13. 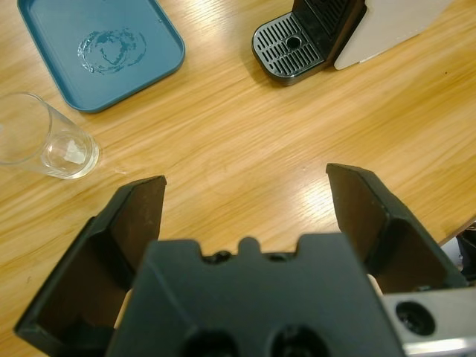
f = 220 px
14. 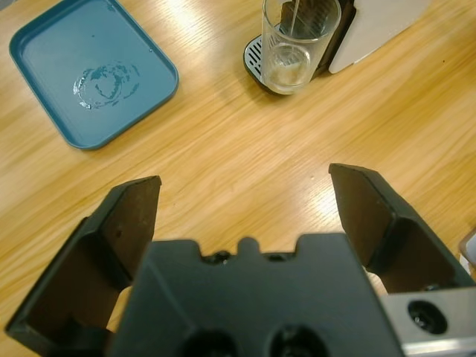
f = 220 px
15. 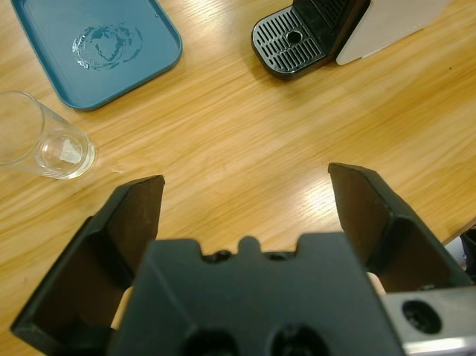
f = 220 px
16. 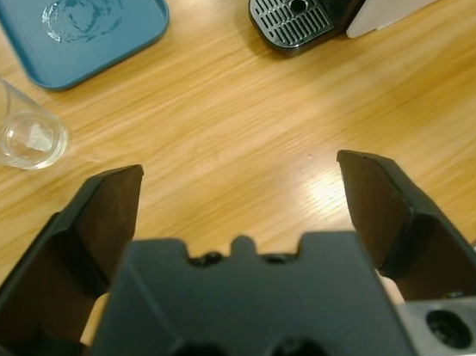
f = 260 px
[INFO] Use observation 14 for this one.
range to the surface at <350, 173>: 10cm
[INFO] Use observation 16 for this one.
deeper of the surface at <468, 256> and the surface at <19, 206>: the surface at <19, 206>
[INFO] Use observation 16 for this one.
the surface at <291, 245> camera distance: 27cm
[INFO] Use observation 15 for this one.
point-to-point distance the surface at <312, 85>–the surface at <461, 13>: 30cm
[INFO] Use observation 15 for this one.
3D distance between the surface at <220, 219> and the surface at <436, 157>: 30cm
